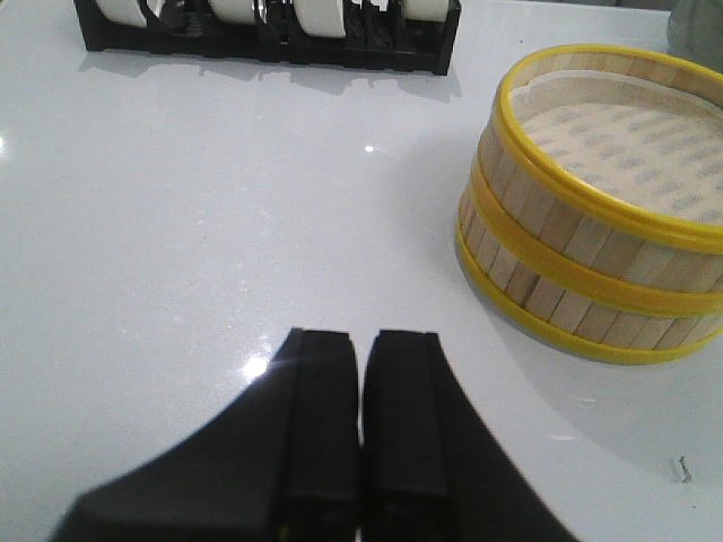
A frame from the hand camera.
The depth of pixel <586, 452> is 34 centimetres.
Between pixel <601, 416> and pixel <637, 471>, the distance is 4 centimetres.
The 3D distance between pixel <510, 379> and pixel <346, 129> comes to 30 centimetres.
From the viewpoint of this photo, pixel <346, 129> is 56 centimetres away.
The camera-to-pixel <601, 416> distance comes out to 36 centimetres.
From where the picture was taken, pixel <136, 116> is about 54 centimetres away.
